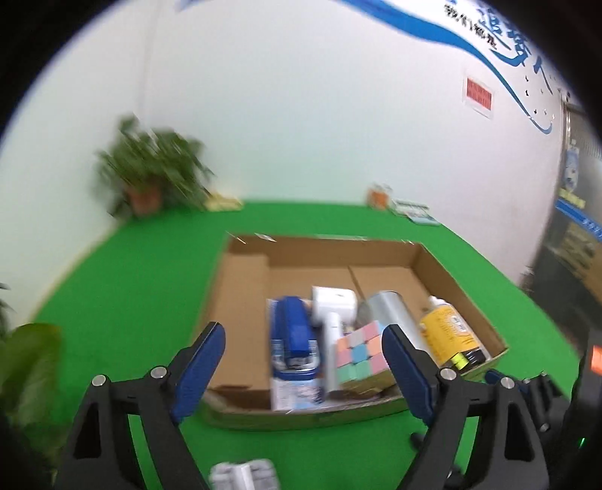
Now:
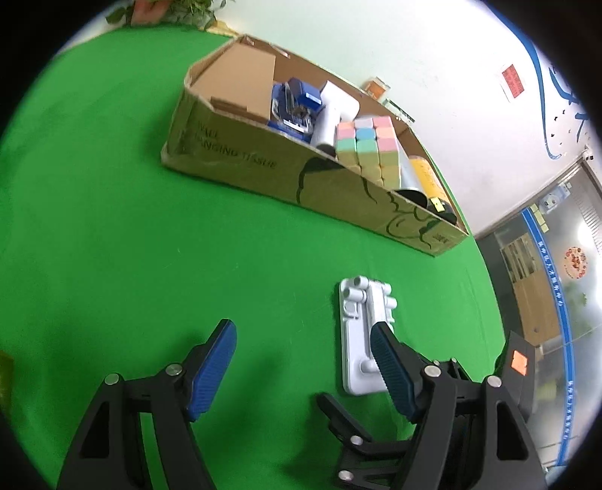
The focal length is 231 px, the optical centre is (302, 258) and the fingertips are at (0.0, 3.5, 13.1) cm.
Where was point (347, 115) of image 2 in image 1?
[347, 312]
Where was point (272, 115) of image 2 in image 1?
[276, 367]
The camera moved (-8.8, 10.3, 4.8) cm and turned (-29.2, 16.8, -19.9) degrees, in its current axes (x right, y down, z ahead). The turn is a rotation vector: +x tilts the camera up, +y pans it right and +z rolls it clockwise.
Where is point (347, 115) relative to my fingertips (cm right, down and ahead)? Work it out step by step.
Match in image 1: (347, 312)
Lens distortion: too large to triangulate
Depth by eye ≈ 25.9 cm
Right of the camera ≈ 6.0 cm
Down from the camera ≈ -18.9 cm
Offset = (right, down, depth) - fingertips = (6.0, -18.9, 25.9) - (0.0, 3.5, 13.1) = (6.0, -22.4, 12.8) cm
Between the fingers? no
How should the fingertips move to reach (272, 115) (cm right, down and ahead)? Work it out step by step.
Match in image 1: (276, 367)
Lens distortion: too large to triangulate
Depth by eye ≈ 21.0 cm
Right of the camera ≈ -3.1 cm
Down from the camera ≈ -15.2 cm
Offset = (right, down, depth) - fingertips = (-3.1, -15.2, 21.0) - (0.0, 3.5, 13.1) = (-3.1, -18.7, 7.9) cm
Between the fingers? no
